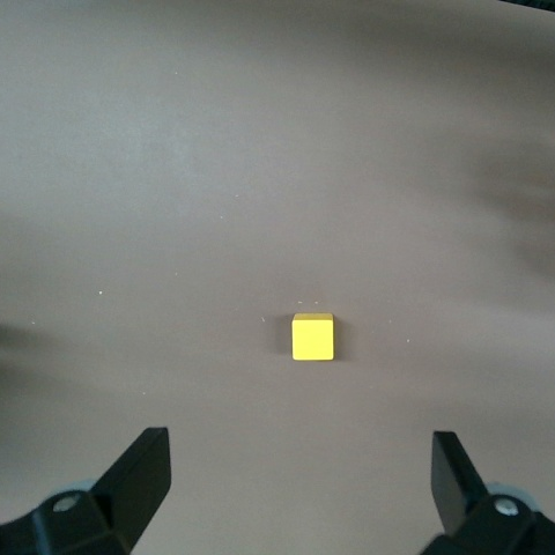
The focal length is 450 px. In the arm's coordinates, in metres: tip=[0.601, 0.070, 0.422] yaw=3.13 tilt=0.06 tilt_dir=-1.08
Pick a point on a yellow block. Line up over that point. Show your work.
Yellow block: at (311, 338)
Spot straight below the gripper: (332, 303)
Error right in the picture ≈ -0.025 m
Error up in the picture ≈ -0.035 m
Picture right, in the arm's axes = (cos(yaw), sin(yaw)) = (cos(3.13), sin(3.13)) = (-1.000, 0.012)
Picture up, in the arm's axes = (-sin(yaw), cos(yaw)) = (-0.012, -1.000)
Move = error right * picture right + error up * picture up = -0.025 * (-1.000, 0.012) + (-0.035) * (-0.012, -1.000) = (0.025, 0.035) m
New position = tip + move = (0.601, 0.070) + (0.025, 0.035) = (0.626, 0.105) m
Length of the move = sqrt(0.025^2 + 0.035^2) = 0.043 m
Lined up already (within 0.02 m)? 0.043 >= 0.02, so no
